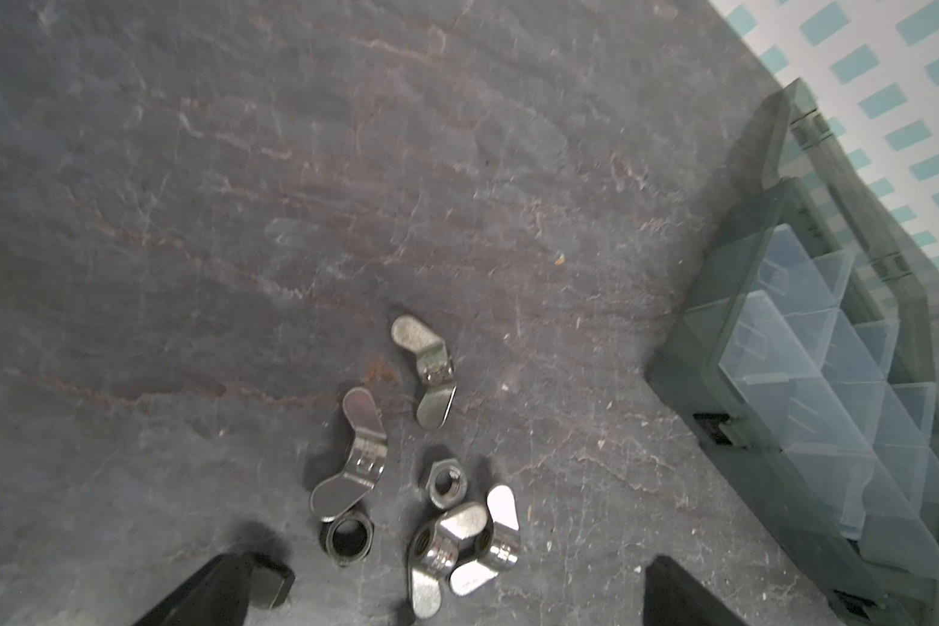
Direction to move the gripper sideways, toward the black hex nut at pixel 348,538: left.
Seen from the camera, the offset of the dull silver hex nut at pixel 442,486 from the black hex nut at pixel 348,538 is 41 millimeters right, 13 millimeters up and 29 millimeters forward.
